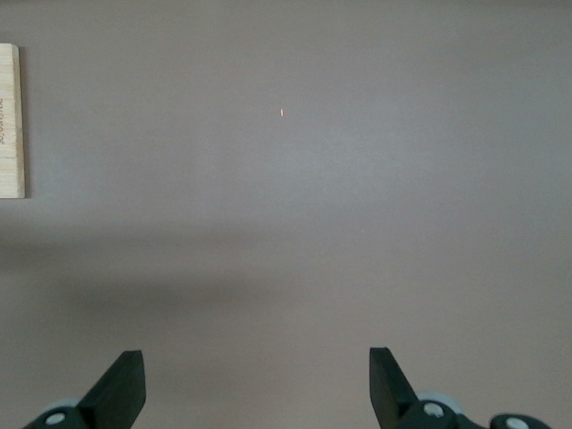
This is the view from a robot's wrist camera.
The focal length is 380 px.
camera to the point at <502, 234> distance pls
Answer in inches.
about 24.8 in
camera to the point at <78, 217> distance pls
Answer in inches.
about 24.1 in
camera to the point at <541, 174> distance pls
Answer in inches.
about 24.6 in
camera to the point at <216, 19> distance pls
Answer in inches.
about 23.5 in
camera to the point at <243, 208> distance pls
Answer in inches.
about 24.3 in
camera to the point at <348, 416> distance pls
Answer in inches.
about 25.3 in
